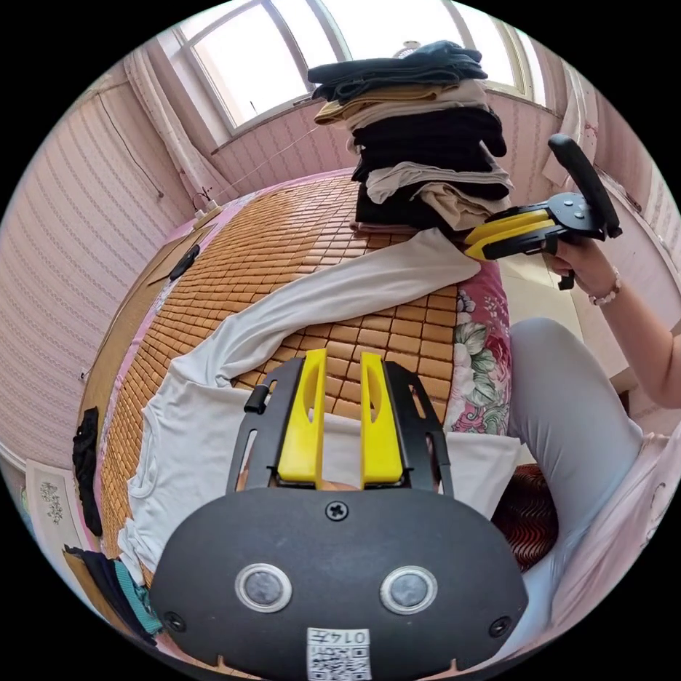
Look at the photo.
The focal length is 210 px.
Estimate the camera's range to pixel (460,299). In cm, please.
About 28.6 cm.

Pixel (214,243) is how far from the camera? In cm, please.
The depth is 71.7 cm.

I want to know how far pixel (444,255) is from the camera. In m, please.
About 0.319 m.

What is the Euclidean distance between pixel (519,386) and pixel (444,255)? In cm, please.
Roughly 25.0 cm in a straight line.

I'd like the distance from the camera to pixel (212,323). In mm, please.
Roughly 438 mm from the viewpoint.

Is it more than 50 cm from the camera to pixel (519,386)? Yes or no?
no

